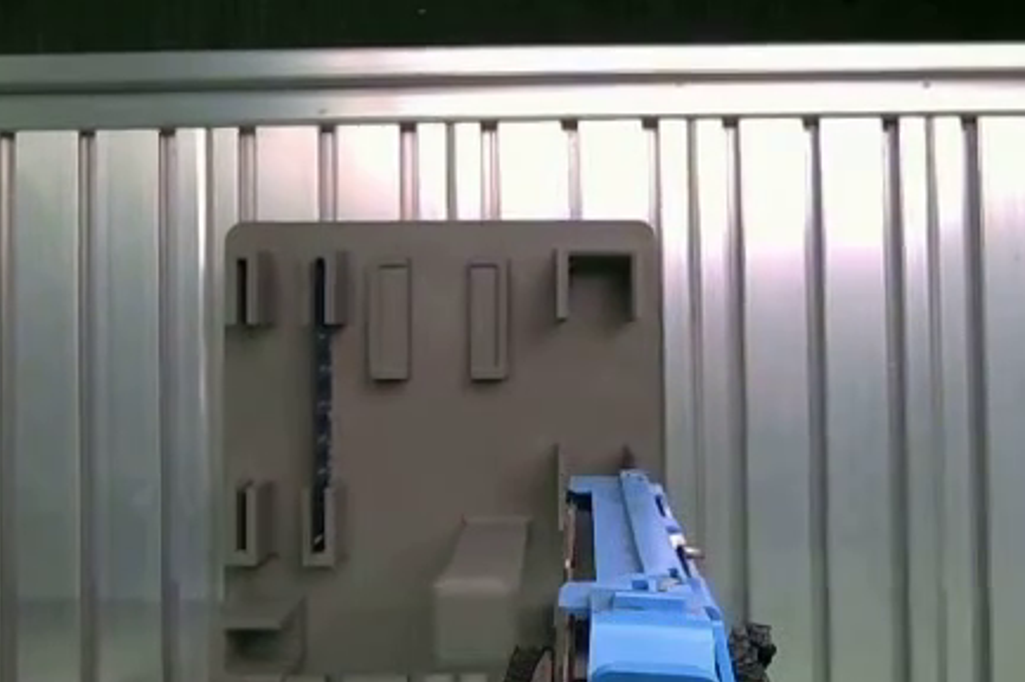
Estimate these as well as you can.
How broad is the grey holder board? (Unit: centimeters) -> 20.8 cm
How far off is the grey holder board from whoever took this picture? (Unit: centimeters) -> 44.0 cm
